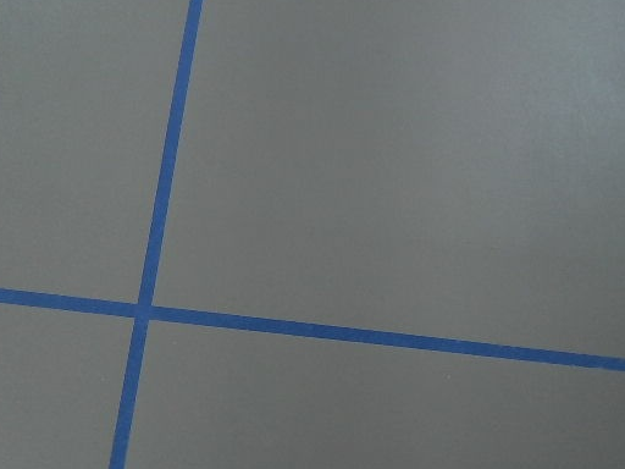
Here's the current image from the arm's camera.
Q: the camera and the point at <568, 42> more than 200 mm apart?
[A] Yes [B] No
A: [A] Yes
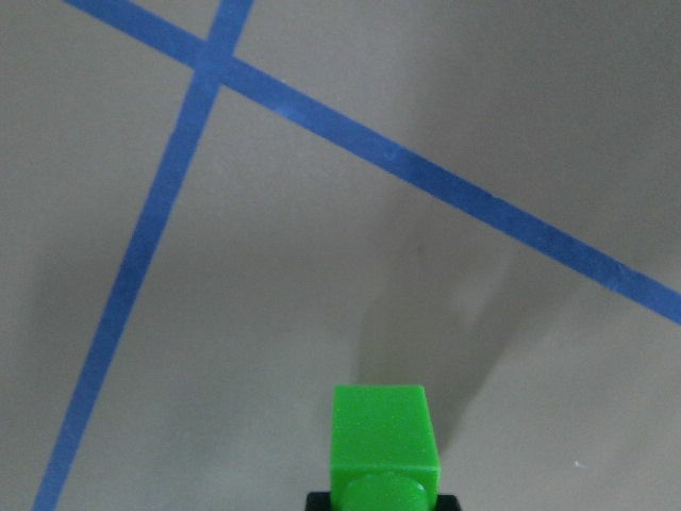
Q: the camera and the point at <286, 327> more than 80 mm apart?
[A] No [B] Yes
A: [B] Yes
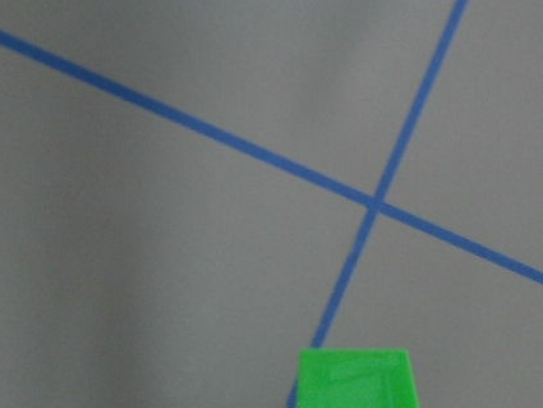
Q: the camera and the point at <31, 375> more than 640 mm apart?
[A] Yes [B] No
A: [B] No
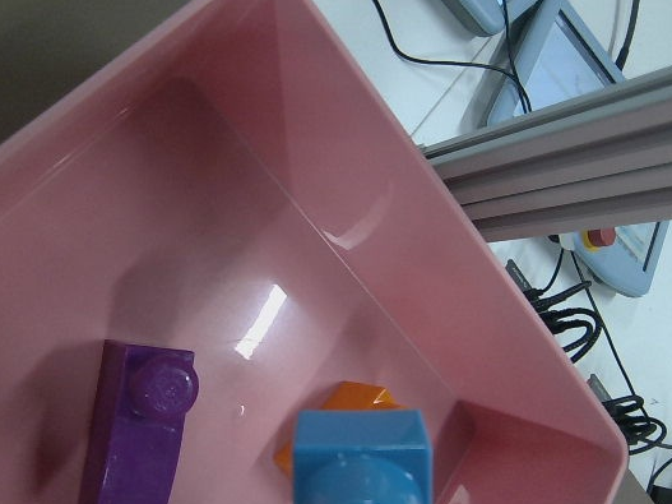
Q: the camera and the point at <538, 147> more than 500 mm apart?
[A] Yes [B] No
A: [B] No
